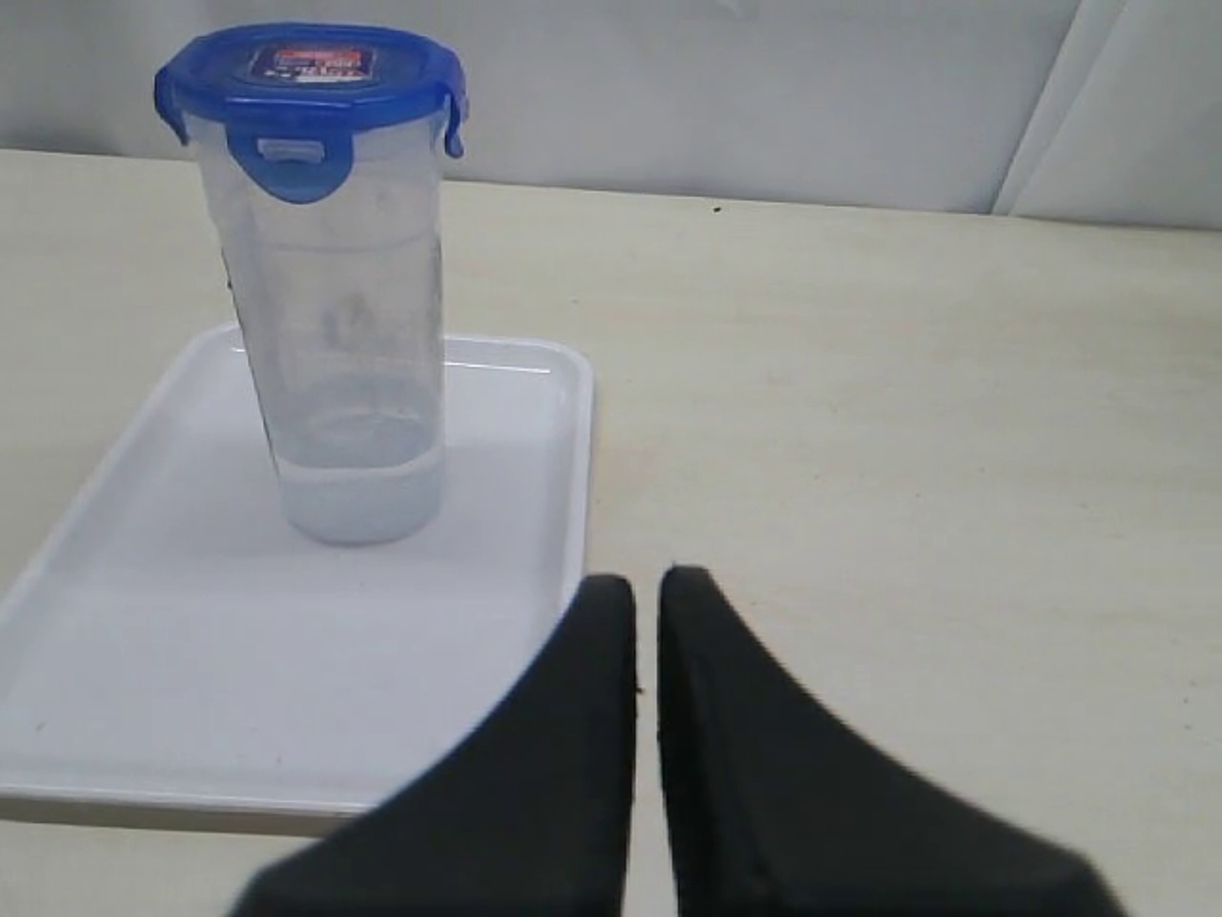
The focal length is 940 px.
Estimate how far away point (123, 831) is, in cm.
28.6
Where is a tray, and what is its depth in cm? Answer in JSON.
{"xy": [205, 660], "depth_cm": 33.7}
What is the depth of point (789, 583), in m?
0.390
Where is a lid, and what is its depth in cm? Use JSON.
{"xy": [291, 81], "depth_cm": 26.4}
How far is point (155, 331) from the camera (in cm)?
49.3
